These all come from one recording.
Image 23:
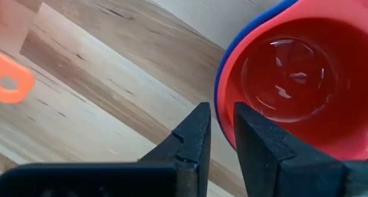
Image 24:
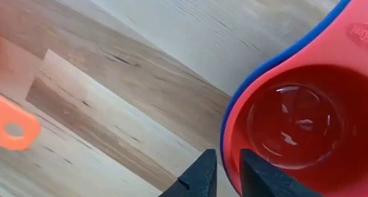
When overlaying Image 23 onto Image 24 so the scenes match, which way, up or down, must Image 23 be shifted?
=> Down.
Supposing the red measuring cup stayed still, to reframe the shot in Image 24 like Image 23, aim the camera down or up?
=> Down.
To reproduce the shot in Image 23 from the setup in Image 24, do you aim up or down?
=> Down.
